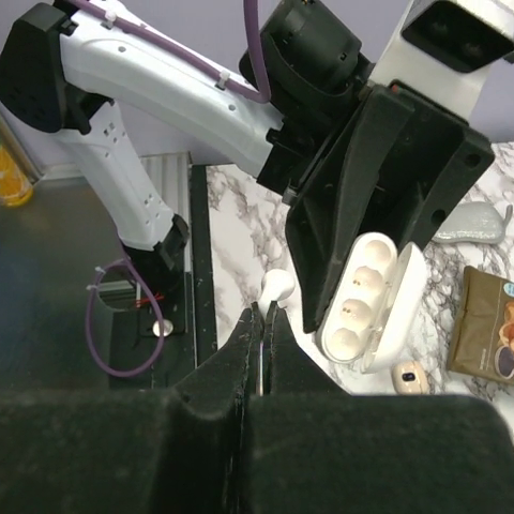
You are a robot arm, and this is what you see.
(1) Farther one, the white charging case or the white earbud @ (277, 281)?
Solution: The white charging case is the more distant one.
